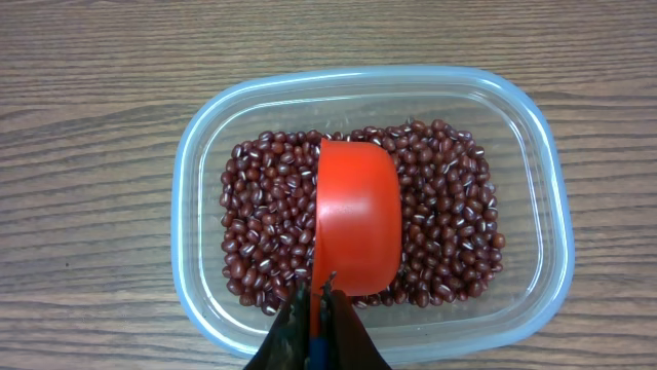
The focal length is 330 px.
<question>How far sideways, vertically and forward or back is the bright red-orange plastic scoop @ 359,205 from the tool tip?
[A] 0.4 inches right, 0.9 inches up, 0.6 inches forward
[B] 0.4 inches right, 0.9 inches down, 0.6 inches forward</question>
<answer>A</answer>
